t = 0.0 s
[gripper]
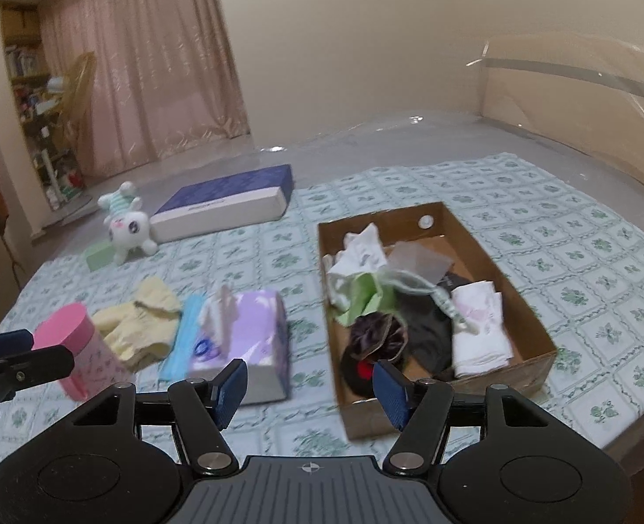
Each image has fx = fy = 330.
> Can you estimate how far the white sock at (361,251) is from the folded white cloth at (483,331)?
Approx. 23.1 centimetres
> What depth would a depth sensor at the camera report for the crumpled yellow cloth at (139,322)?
Approx. 48.0 centimetres
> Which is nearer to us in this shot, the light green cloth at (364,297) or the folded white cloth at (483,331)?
The folded white cloth
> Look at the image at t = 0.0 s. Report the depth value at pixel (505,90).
Approx. 128.6 centimetres
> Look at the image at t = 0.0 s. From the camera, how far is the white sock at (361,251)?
Approx. 48.9 centimetres
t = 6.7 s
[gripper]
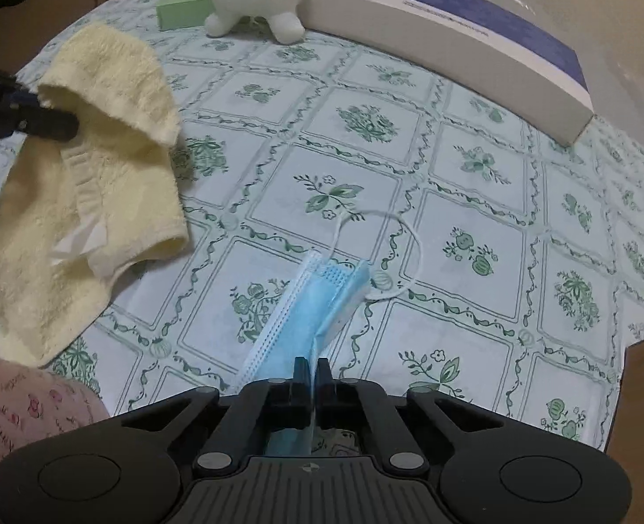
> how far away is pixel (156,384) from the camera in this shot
Approx. 15.3 centimetres
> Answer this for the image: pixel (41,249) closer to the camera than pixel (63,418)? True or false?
False
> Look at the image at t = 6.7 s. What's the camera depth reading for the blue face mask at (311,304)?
Approx. 17.8 centimetres
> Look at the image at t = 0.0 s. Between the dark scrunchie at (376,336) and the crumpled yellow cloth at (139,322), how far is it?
Approx. 38.8 centimetres
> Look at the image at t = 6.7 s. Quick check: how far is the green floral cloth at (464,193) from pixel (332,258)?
Approx. 11.3 centimetres
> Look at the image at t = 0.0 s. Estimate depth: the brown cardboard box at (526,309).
Approx. 29.9 centimetres
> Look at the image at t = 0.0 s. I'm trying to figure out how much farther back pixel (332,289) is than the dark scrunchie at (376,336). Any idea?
Approx. 10.5 centimetres
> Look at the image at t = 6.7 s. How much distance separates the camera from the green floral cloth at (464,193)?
Approx. 22.0 centimetres
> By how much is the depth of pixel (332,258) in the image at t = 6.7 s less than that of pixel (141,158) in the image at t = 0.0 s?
187.9 centimetres
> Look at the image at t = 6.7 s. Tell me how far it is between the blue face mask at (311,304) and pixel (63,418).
Approx. 14.5 centimetres
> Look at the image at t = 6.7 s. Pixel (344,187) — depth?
Approx. 21.6 centimetres
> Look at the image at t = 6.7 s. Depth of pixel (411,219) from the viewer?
Approx. 20.7 centimetres
